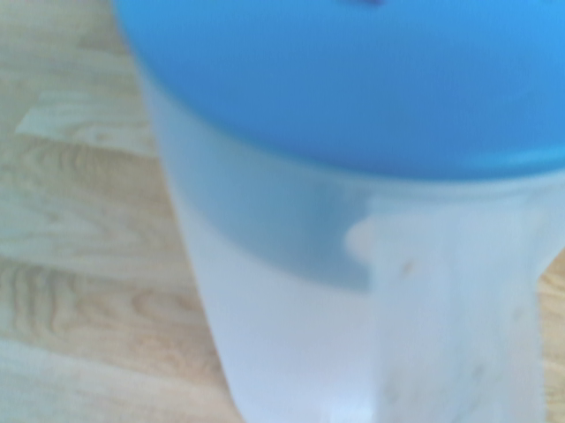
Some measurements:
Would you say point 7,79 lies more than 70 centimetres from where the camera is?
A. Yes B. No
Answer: B. No
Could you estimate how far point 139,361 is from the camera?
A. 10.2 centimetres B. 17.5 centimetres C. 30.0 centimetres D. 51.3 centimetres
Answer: C. 30.0 centimetres
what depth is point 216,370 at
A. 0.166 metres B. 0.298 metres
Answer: B. 0.298 metres
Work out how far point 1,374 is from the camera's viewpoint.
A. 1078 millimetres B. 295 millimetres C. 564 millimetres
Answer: B. 295 millimetres
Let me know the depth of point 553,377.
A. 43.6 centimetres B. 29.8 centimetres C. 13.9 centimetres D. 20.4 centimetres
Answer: B. 29.8 centimetres
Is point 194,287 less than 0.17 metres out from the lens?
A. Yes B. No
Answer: B. No
